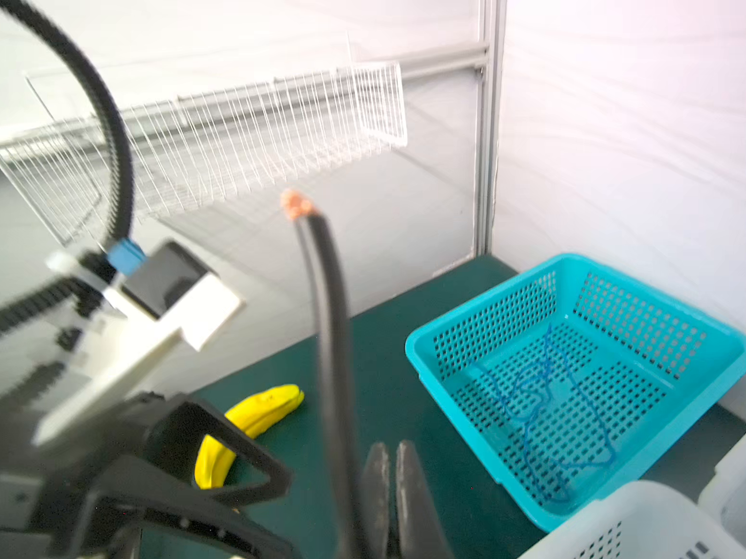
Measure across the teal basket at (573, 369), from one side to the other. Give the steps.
Physical size ≈ 27.3 cm
Opposite edges: (520, 275), (659, 457)
Size in the image = √((659 − 520)² + (457 − 275)²) = 229 px
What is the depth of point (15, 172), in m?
0.369
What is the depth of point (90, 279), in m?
0.150
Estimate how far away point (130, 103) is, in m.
0.388
